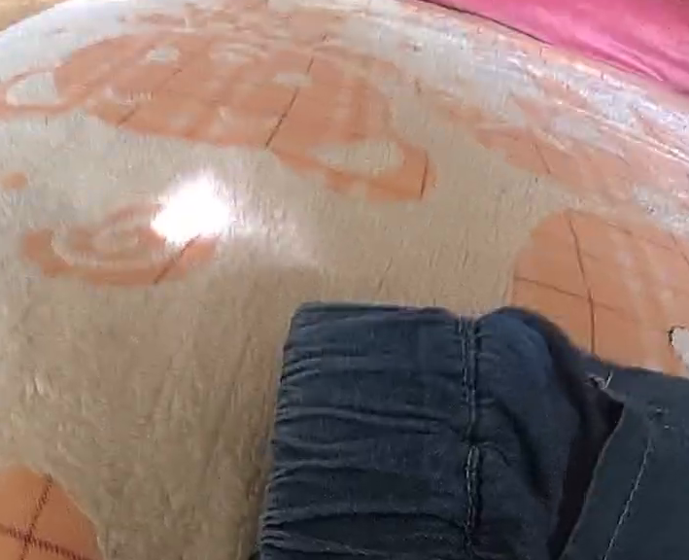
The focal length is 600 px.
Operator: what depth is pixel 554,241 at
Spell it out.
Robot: Two hundred sixty-nine millimetres.
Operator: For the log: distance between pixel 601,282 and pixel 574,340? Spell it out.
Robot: Fifty-three millimetres.
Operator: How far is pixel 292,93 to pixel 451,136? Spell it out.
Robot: Ninety-five millimetres.
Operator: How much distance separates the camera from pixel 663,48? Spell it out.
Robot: Seven hundred fifty-two millimetres.
